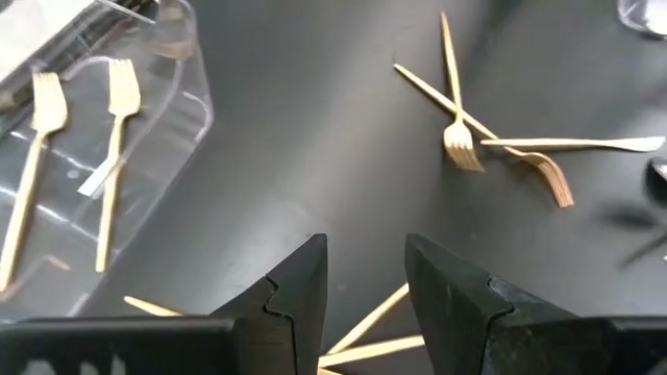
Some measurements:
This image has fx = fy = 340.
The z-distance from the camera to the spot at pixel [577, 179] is 33 cm.
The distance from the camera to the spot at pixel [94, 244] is 26 cm.
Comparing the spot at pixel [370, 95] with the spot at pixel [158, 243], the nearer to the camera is the spot at pixel [158, 243].
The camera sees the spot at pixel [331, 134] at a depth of 32 cm.
